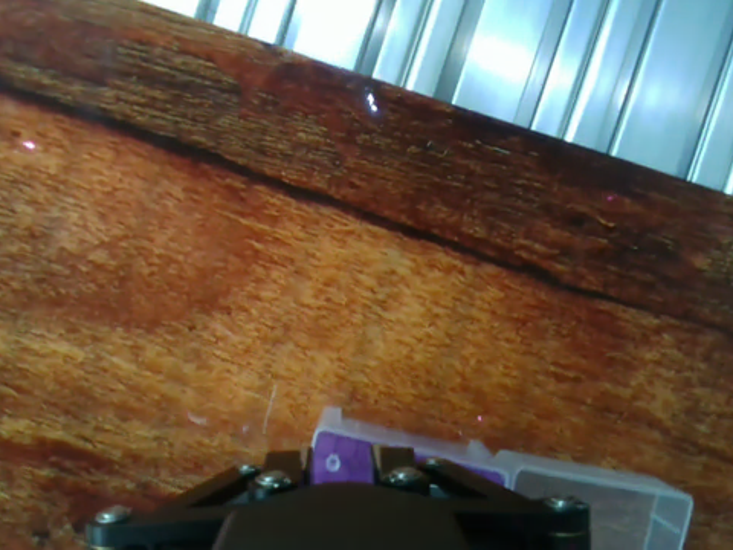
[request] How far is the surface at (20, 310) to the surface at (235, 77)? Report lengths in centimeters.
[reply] 15.2cm
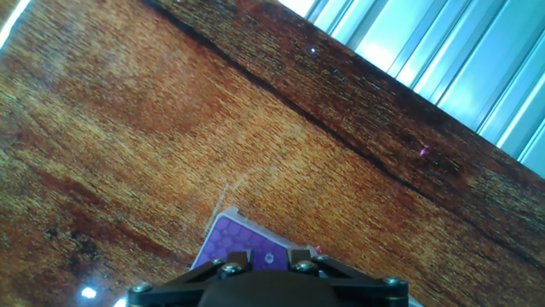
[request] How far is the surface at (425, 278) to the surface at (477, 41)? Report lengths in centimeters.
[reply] 19.5cm
